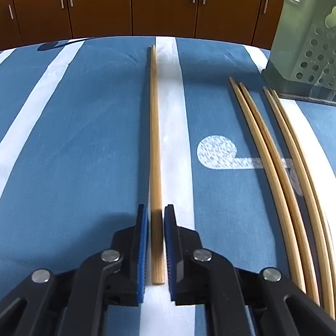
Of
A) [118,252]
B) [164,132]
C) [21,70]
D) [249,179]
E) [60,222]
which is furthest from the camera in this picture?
[21,70]

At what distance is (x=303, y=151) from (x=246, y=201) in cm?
7.8

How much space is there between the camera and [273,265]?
11.6cm

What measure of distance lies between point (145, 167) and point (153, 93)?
8.3 cm

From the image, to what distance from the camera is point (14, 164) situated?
14.2cm

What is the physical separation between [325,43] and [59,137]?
0.871 feet

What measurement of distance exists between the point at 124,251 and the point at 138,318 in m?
0.05

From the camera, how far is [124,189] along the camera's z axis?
0.14 metres

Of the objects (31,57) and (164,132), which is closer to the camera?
(164,132)

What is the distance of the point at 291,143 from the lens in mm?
171

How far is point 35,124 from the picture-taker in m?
0.17

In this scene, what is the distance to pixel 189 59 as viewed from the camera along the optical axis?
24.8 cm

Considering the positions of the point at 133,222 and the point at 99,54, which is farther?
the point at 99,54

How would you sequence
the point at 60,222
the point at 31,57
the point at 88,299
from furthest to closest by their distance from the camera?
the point at 31,57 > the point at 60,222 > the point at 88,299

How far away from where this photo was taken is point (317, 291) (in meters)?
0.10

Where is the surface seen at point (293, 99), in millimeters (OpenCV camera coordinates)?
(144, -76, 220)

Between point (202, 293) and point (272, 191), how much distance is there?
0.10m

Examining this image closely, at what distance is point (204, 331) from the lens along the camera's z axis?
9.2 cm

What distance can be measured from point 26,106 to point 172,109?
0.14 m

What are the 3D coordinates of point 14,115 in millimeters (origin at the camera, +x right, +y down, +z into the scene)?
(-145, -49, 175)

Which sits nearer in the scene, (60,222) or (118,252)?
(118,252)

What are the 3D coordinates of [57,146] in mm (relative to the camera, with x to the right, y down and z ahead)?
(-83, -16, 156)

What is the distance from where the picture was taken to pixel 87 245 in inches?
4.56
